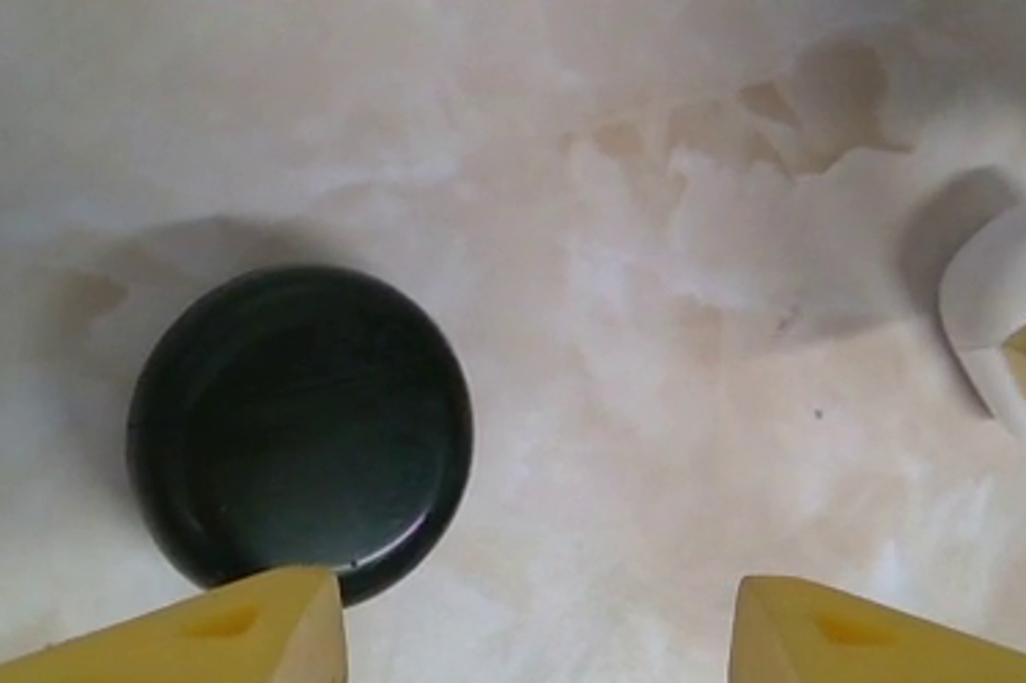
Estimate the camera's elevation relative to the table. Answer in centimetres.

16.7

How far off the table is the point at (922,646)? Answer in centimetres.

10.9

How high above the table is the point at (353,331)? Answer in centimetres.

1.8

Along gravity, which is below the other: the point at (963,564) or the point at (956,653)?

point at (963,564)

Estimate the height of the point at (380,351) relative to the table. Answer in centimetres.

1.8

